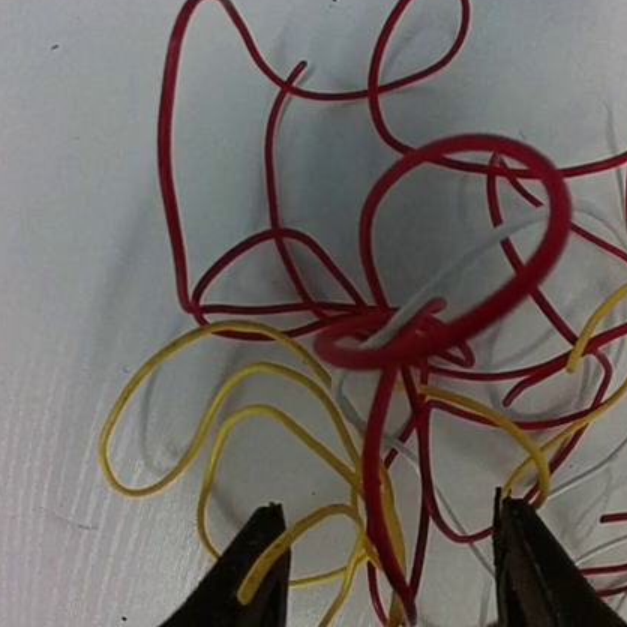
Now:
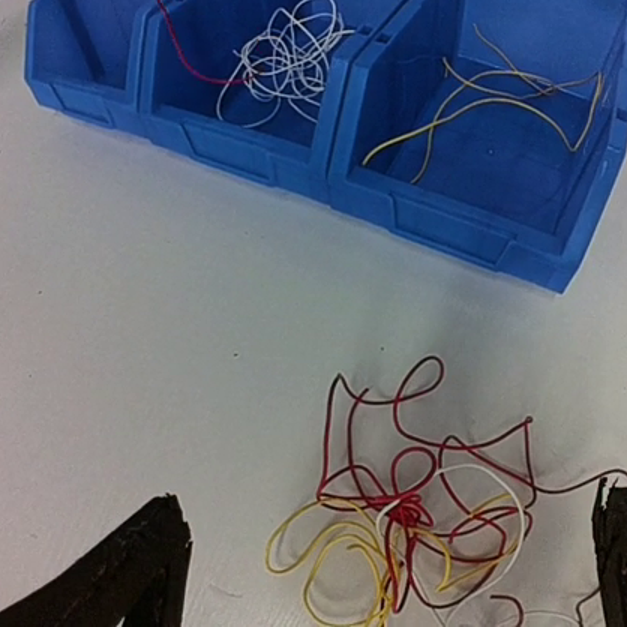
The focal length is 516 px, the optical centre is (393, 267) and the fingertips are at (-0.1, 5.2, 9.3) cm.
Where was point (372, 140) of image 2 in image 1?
out of view
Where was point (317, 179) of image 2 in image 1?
out of view
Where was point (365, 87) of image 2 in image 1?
out of view
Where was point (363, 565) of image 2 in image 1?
[314, 458]
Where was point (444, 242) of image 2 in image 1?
out of view
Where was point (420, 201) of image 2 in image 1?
out of view
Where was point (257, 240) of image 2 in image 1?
out of view
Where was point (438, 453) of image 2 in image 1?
[475, 191]
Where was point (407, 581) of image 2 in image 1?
[422, 503]
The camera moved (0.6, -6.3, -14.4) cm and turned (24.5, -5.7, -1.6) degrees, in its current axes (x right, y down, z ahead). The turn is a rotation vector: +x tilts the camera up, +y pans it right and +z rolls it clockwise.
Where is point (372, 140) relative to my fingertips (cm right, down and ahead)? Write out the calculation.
Match in image 1: out of view, so can't triangulate
Estimated depth ≈ 30.8 cm
Right of the camera ≈ -1.2 cm
Down from the camera ≈ -7.8 cm
From the fingertips = (right, down, depth) - fingertips = (-1.2, -7.8, 30.8) - (-0.1, 5.2, 9.3) = (-1.1, -13.0, 21.5) cm
Is that point where the fingertips would close? no
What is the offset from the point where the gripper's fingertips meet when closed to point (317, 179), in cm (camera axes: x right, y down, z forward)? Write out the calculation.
Match in image 1: out of view, so can't triangulate
Estimated depth ≈ 30.1 cm
Right of the camera ≈ -4.5 cm
Down from the camera ≈ -5.3 cm
From the fingertips = (right, down, depth) - fingertips = (-4.5, -5.3, 30.1) - (-0.1, 5.2, 9.3) = (-4.4, -10.5, 20.8) cm
Is that point where the fingertips would close? no
